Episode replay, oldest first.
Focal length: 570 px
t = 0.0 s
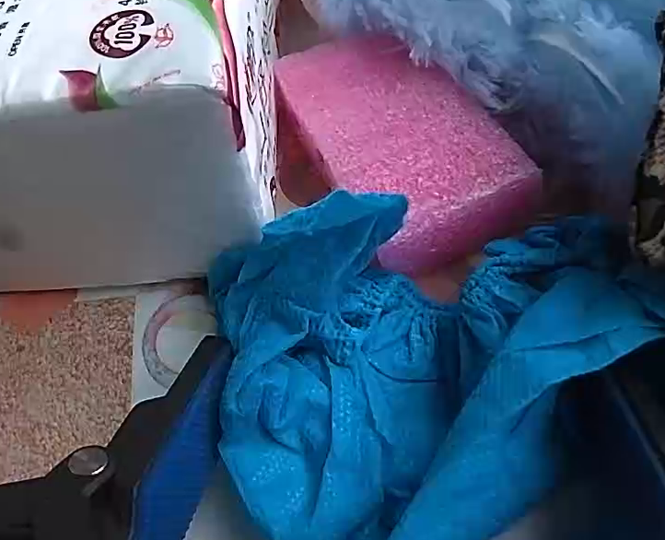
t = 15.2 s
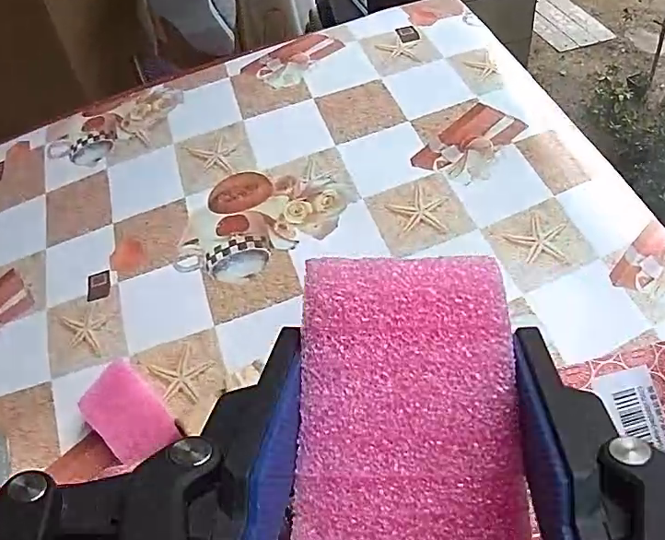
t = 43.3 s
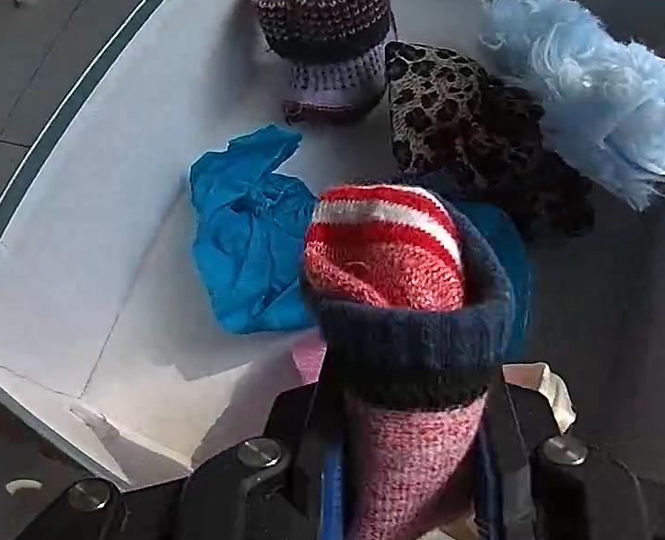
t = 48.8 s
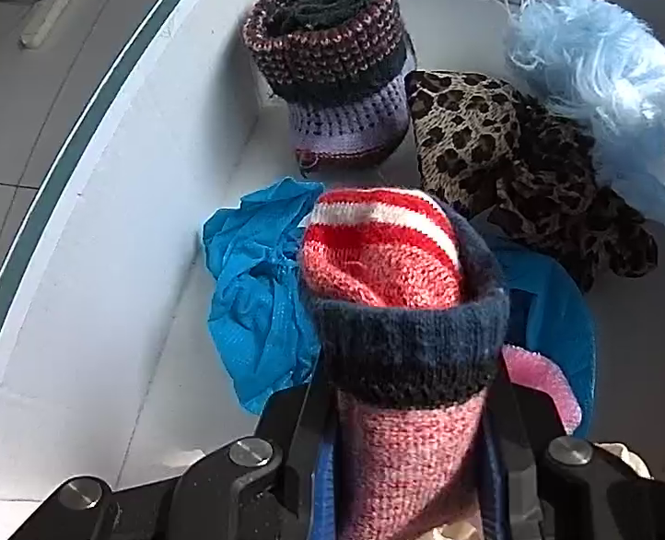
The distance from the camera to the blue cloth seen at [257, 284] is 18.8 centimeters.
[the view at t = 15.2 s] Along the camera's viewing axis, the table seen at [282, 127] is 47.8 centimeters out.
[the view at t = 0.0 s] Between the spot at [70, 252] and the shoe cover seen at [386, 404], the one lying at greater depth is the spot at [70, 252].
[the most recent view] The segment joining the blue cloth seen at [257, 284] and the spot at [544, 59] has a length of 12.4 centimeters.
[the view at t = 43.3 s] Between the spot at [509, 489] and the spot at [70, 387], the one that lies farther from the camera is the spot at [70, 387].
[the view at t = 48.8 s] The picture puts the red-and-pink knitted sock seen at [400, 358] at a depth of 8.2 centimeters.
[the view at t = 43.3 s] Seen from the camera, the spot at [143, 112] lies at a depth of 18.2 centimeters.
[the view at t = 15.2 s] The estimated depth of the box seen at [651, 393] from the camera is 16.5 centimeters.
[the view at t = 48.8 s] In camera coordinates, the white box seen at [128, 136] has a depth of 14.9 centimeters.
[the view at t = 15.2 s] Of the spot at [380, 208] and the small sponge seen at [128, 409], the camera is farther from the spot at [380, 208].
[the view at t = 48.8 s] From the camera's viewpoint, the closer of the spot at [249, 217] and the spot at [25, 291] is the spot at [25, 291].
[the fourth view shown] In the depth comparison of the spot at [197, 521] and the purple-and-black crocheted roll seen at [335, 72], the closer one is the spot at [197, 521].
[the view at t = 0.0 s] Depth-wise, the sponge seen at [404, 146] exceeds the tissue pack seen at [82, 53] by 4.0 centimeters.
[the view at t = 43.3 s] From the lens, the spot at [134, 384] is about 21.3 centimeters away.
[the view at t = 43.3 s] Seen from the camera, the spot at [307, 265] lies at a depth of 11.2 centimeters.
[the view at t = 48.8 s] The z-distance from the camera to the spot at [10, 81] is 100.8 centimeters.
